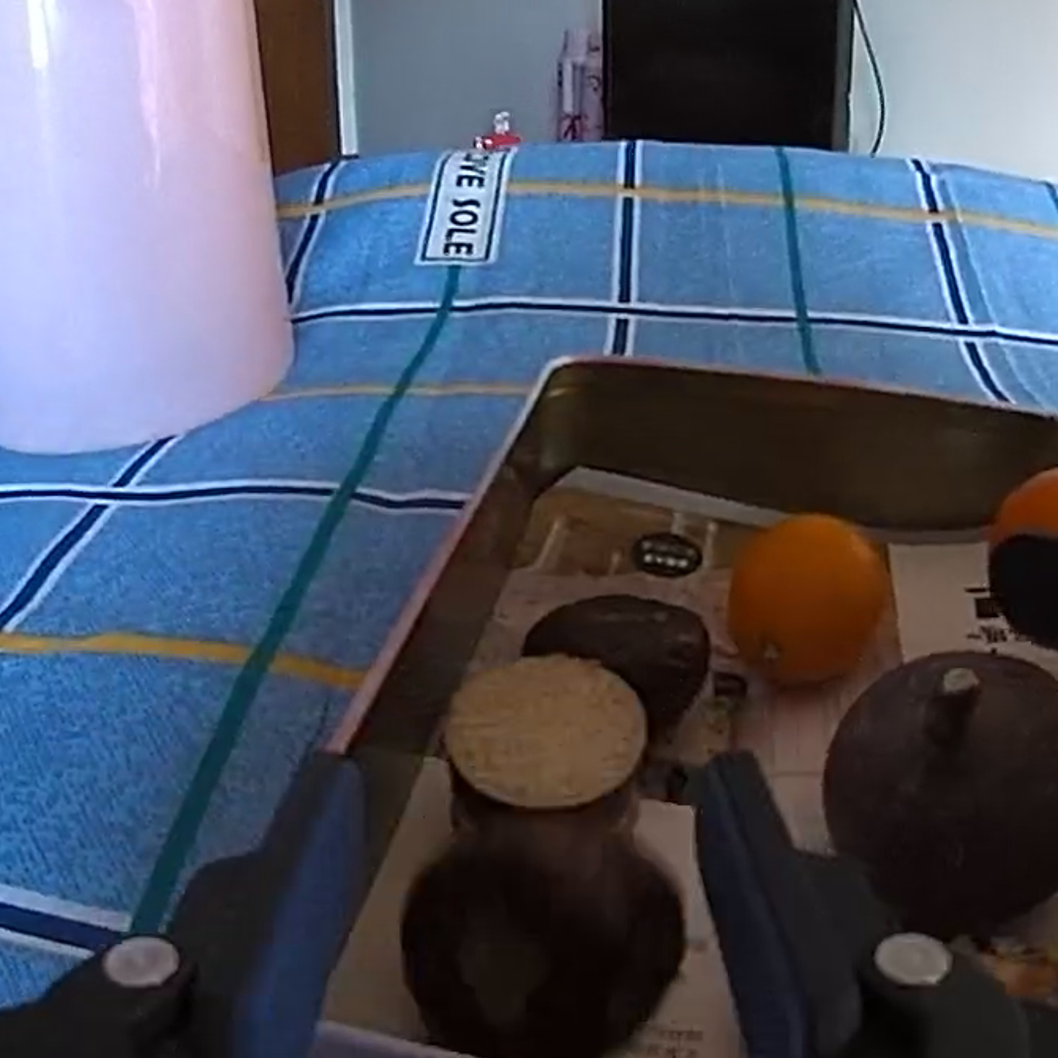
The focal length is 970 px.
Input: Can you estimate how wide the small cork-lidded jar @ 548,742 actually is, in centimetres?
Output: ~3.3 centimetres
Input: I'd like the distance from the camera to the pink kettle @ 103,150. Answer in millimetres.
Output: ~276 millimetres
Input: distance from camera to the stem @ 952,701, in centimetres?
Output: ~13.6 centimetres
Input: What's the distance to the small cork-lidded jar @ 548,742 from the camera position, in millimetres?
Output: ~154 millimetres
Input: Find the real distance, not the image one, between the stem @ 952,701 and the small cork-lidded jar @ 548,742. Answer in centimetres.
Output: ~6.5 centimetres
